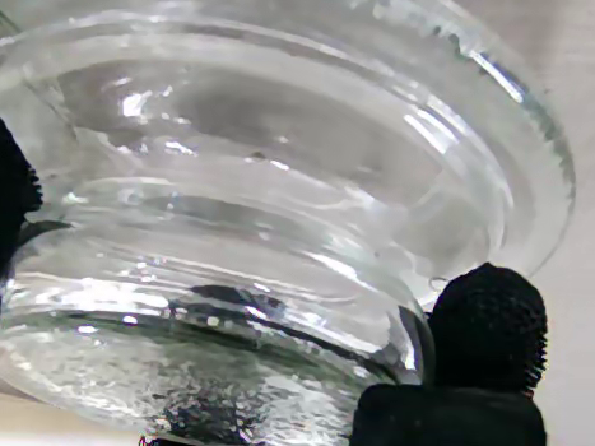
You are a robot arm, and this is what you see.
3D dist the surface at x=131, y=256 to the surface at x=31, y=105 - 1.1 in
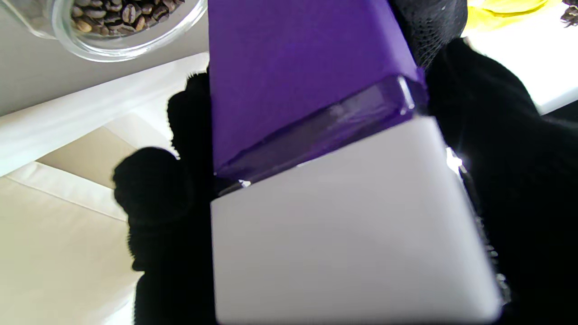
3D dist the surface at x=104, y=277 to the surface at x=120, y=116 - 9.2 in
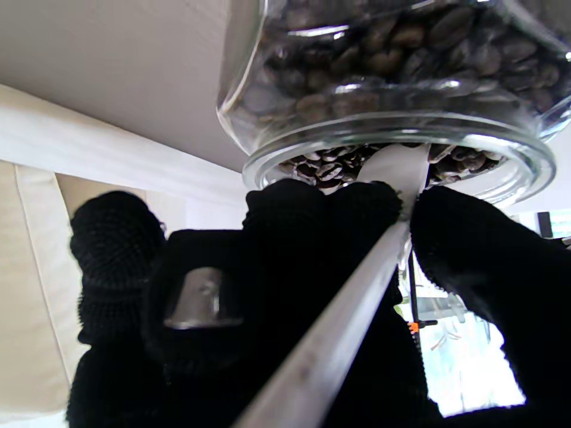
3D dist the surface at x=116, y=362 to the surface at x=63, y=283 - 11.1 in
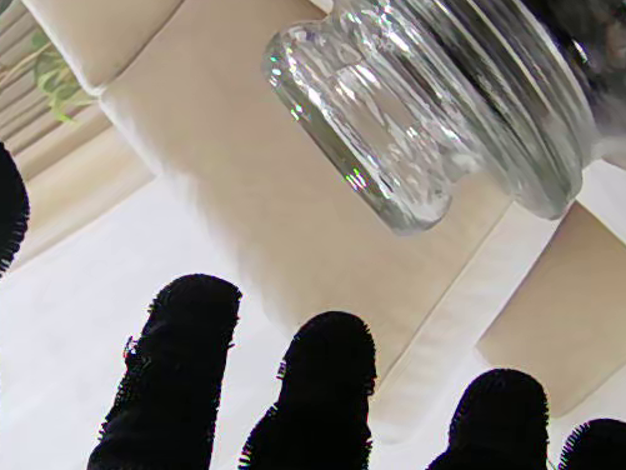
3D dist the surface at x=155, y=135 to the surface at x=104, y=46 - 4.8 in
